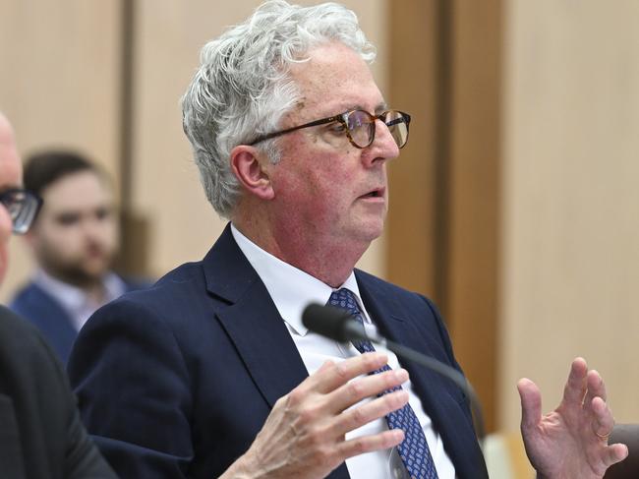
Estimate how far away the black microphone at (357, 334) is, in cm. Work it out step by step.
Edges: (305, 307), (484, 423)
Actual span across the line of sight: about 19.3 cm
Span in the image = sqrt((484 - 305)^2 + (423 - 307)^2) = 213 px
Focal length: about 4430 px
Distance from the camera = focal length * actual span / span in the image = 4430 * 19.3 / 213 = 401.4 cm
